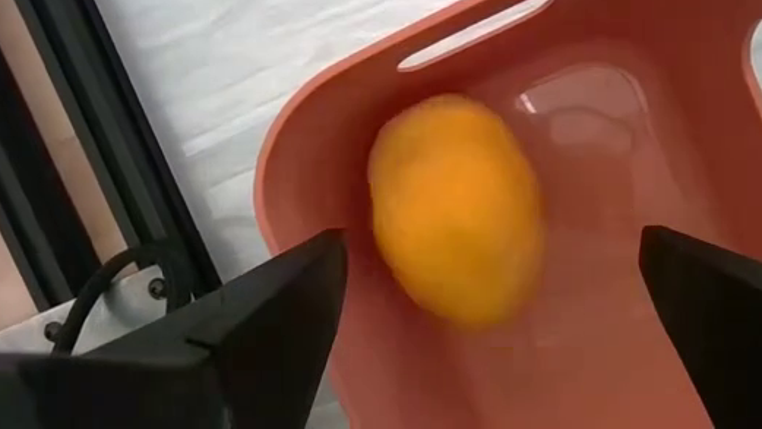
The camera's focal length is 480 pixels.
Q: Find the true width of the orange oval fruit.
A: around 5.7 centimeters
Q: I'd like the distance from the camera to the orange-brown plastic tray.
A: around 14.6 centimeters
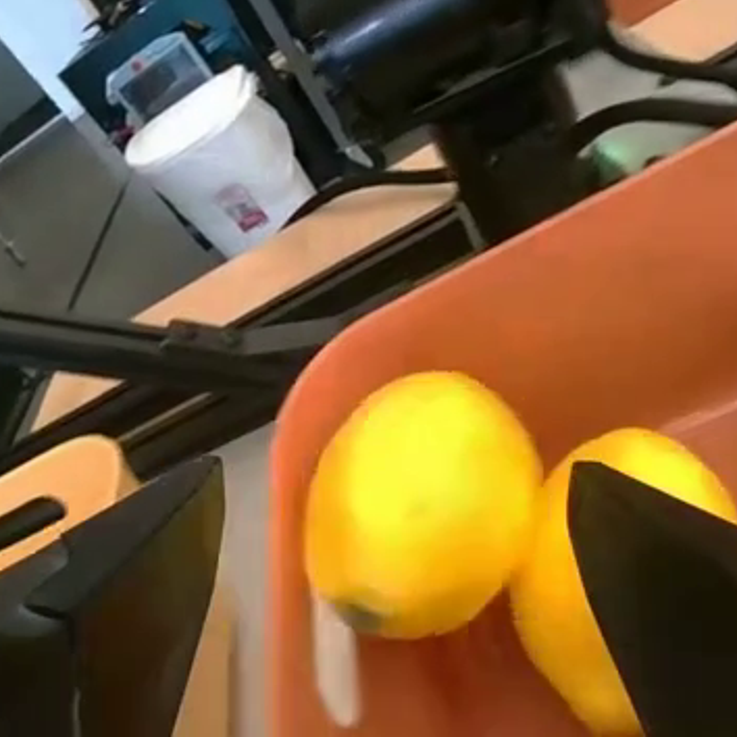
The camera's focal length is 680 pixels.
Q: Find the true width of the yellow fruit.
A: around 6.0 centimeters
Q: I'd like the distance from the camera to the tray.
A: around 17.3 centimeters
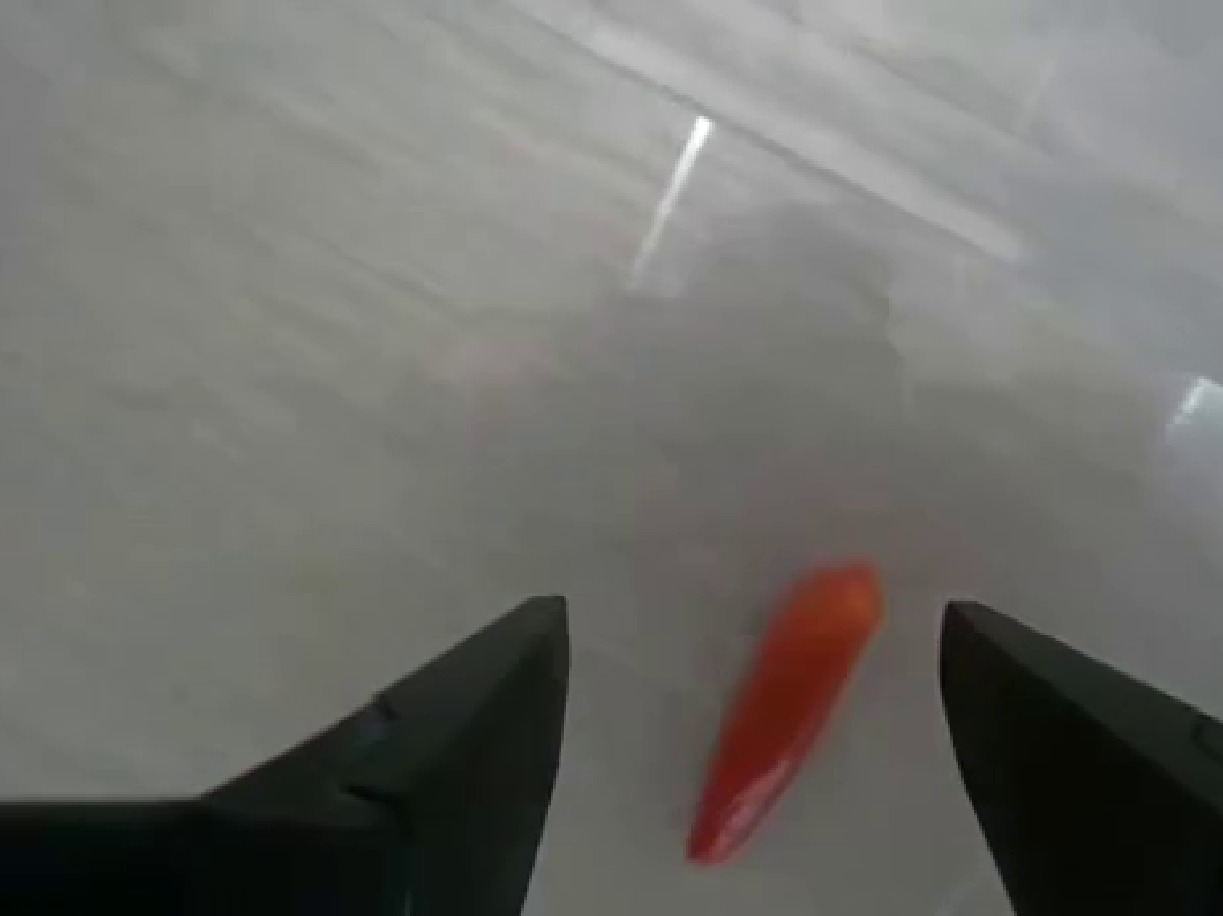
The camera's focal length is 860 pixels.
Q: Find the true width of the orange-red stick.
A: around 1.4 centimeters
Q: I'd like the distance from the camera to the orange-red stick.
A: around 13.3 centimeters
